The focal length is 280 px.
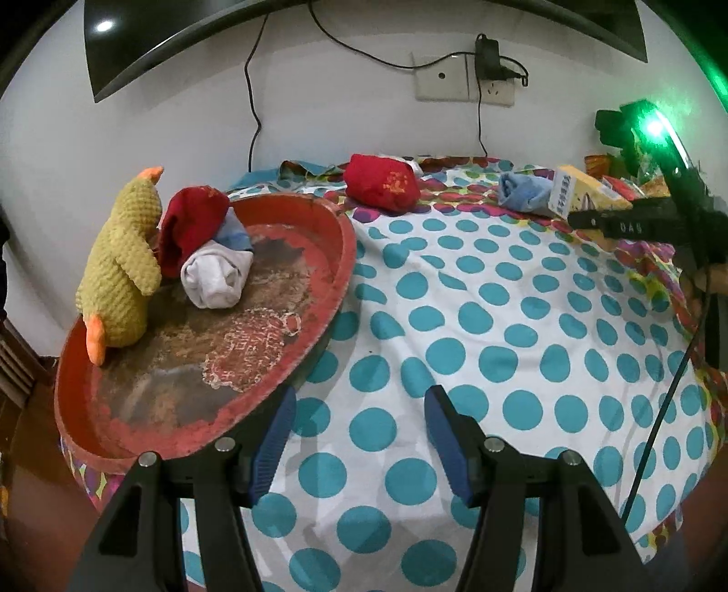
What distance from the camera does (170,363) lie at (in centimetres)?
17.7

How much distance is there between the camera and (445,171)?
0.347 m

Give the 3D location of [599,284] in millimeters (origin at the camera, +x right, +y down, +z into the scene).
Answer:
(209, -23, 176)

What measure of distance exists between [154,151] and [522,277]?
0.603 meters

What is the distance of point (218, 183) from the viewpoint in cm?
41.7

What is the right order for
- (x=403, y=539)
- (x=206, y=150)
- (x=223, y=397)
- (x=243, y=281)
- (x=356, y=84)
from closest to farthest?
(x=403, y=539) < (x=223, y=397) < (x=243, y=281) < (x=356, y=84) < (x=206, y=150)

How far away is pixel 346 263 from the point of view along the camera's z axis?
0.552 ft

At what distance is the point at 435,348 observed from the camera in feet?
0.530

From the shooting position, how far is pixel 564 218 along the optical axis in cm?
21.1

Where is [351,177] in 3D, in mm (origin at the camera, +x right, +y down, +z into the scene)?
(-9, -148, 286)

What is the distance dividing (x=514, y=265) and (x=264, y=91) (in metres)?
0.423

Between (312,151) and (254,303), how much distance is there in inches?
12.21

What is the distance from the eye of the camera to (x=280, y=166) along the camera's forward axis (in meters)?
0.399

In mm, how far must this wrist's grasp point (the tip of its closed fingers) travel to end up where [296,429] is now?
44

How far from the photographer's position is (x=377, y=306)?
0.594 ft

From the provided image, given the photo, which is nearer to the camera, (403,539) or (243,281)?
(403,539)

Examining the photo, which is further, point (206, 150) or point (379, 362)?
point (206, 150)

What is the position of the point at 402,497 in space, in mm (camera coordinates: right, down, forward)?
(19, 84, 105)

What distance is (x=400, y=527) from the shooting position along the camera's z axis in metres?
0.095

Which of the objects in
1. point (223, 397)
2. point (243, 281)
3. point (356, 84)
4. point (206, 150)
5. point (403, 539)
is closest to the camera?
point (403, 539)

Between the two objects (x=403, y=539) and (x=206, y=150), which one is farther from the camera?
(x=206, y=150)

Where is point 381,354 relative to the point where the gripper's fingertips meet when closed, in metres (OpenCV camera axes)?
(0.012, -0.010, 0.029)

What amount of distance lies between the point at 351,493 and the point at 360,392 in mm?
55

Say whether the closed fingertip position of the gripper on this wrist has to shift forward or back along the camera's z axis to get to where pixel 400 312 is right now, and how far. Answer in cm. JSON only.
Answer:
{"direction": "forward", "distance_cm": 5.6}

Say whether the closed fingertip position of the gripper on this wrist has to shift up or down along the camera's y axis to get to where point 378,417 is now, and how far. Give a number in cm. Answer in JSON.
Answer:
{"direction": "down", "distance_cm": 1.9}

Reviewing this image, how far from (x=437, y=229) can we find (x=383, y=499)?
0.767 ft

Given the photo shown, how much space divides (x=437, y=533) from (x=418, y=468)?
3.5 centimetres
